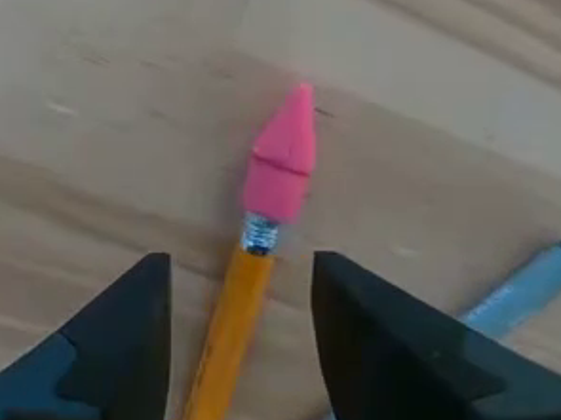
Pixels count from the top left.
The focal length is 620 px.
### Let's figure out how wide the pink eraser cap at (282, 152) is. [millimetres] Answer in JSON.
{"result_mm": 11}

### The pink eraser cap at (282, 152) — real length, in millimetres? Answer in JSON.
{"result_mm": 26}

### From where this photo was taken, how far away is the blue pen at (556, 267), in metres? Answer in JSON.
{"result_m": 0.124}

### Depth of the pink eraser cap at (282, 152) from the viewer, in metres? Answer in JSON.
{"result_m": 0.116}

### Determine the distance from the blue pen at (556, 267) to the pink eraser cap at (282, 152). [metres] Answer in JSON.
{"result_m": 0.062}

